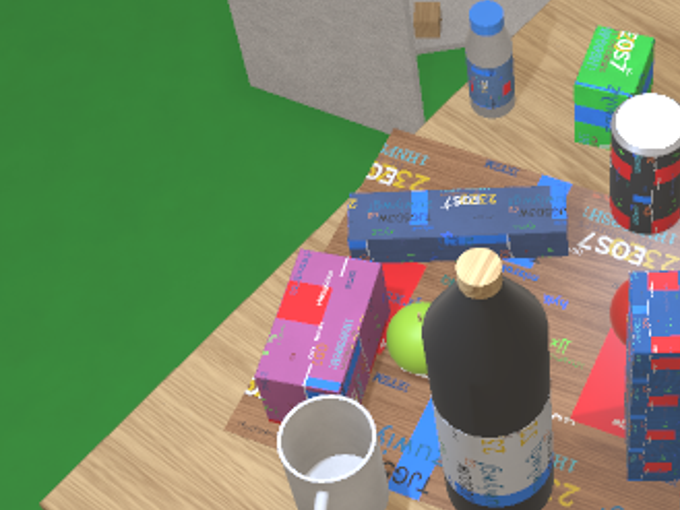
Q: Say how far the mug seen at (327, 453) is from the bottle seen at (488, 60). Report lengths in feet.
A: 1.2
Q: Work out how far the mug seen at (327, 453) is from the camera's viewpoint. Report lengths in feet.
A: 4.5
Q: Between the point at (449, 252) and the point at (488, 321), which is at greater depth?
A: point at (449, 252)
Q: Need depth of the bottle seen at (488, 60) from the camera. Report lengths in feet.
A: 4.9
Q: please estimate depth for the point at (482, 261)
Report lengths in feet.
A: 3.6
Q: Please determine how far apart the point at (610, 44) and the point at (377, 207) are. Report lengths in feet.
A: 0.8
